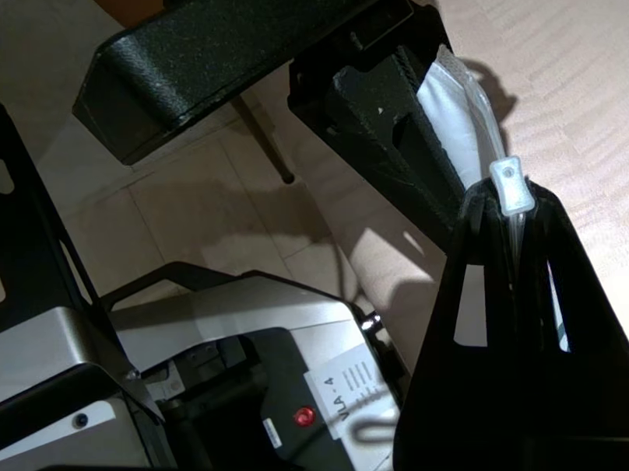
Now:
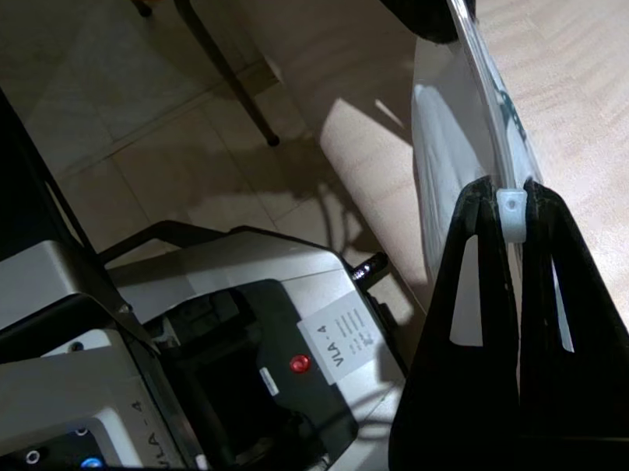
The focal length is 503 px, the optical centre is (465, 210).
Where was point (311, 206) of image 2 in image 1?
[326, 252]
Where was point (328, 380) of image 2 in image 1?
[333, 434]
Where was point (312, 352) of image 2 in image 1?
[318, 405]
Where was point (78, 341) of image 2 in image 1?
[82, 413]
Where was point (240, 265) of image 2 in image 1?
[249, 311]
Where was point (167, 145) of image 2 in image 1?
[183, 179]
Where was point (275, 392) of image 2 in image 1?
[278, 445]
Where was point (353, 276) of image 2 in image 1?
[363, 326]
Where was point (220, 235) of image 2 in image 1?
[231, 278]
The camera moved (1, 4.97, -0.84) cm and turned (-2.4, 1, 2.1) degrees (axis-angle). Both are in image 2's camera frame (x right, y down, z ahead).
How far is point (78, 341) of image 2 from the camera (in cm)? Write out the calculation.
In image 1: (82, 413)
Lens distortion: too large to triangulate
Depth by eye ≈ 40.2 cm
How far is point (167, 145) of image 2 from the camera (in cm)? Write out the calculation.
In image 1: (183, 179)
Lens distortion: small
Corrected for the turn = (183, 179) rotated by (2.4, -1, -2.1) degrees = (169, 168)
Parallax in y = 168 − 145 = 23 px
Pixels from centre = 168 − 210 = -42 px
Depth = (focal length × move down − pixels from centre × move ahead) ÷ parallax = (503 × 4.97 − (-42) × (-0.84)) ÷ 23 = (2499.91 − 35.28) ÷ 23 = 2464.63 ÷ 23 = 107.2 cm
